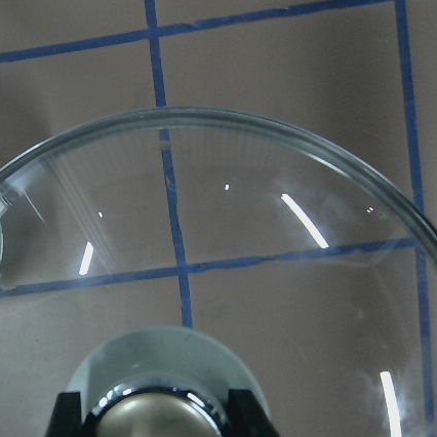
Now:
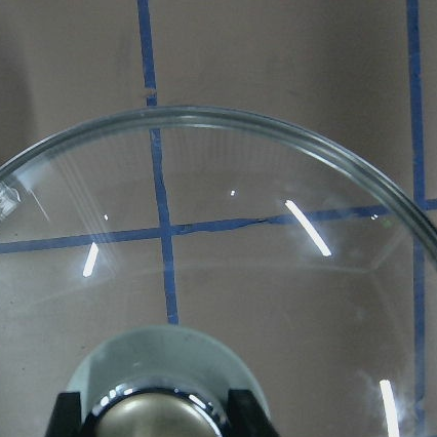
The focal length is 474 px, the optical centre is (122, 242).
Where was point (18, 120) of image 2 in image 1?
hidden
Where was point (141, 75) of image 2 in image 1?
hidden
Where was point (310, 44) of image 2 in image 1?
[311, 95]
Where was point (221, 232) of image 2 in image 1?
[235, 270]
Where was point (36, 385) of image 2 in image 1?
hidden
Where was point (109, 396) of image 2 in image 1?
moved
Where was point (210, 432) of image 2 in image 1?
moved
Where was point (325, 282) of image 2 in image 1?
[336, 316]
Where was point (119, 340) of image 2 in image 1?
moved
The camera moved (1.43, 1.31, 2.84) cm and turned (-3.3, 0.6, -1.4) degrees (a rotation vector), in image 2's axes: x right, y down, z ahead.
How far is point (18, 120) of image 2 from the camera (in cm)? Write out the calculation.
Same point in image 1: hidden, so can't triangulate
Depth by eye ≈ 44.9 cm
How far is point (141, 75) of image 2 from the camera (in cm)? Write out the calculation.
Same point in image 1: hidden, so can't triangulate
Depth by eye ≈ 43.6 cm
